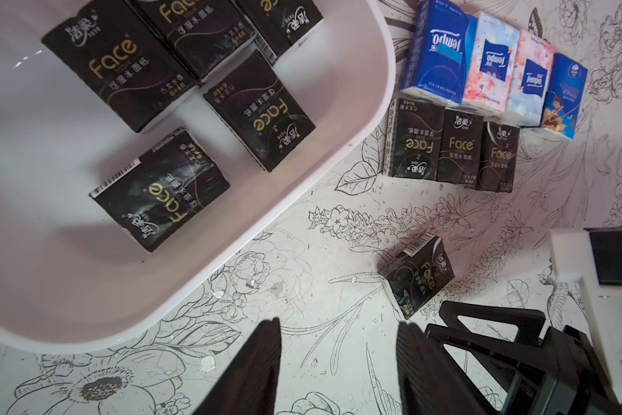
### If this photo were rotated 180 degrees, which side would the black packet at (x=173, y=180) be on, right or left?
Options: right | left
right

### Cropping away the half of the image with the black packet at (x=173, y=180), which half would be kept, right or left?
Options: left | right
right

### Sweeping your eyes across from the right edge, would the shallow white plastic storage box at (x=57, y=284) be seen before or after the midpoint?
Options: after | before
after

